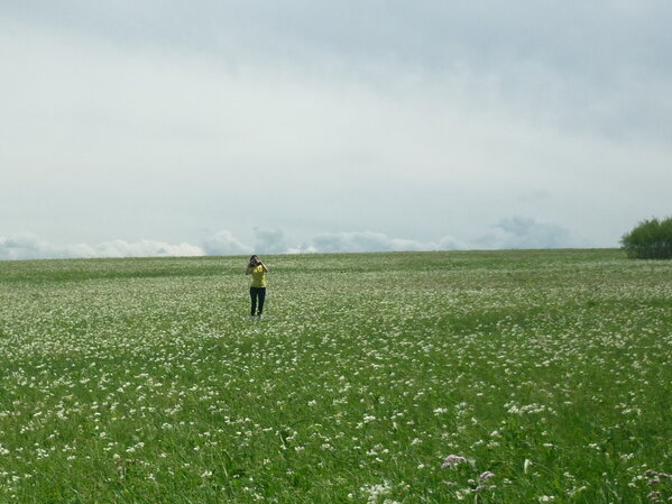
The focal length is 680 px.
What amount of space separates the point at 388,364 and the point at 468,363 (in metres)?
1.94

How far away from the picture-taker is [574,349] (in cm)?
1908

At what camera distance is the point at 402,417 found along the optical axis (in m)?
11.8

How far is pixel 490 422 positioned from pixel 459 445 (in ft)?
4.88

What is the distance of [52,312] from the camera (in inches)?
1282

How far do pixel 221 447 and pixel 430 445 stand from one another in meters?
3.08

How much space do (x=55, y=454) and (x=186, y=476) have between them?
2677 mm

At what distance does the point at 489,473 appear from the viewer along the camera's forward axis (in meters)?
7.75

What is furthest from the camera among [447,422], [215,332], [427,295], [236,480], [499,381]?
[427,295]

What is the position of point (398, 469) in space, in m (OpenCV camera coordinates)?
(0.76, 2.80, 8.78)

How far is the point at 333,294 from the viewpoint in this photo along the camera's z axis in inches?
1597

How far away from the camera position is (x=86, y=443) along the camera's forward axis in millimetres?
10530

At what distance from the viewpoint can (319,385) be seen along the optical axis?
14702mm

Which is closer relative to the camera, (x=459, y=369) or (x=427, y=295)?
(x=459, y=369)

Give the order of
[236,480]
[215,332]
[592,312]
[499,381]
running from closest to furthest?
[236,480] → [499,381] → [215,332] → [592,312]

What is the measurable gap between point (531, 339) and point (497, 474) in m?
13.2

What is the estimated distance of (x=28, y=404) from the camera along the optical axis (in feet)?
44.3

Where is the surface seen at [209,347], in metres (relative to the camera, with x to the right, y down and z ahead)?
(-3.95, 3.00, 20.66)

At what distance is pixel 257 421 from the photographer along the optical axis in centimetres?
1178

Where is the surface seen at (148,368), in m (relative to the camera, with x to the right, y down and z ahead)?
(-4.96, 3.12, 17.40)

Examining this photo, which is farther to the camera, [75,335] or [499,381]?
[75,335]

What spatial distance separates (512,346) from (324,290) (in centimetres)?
2507

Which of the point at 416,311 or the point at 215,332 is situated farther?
the point at 416,311
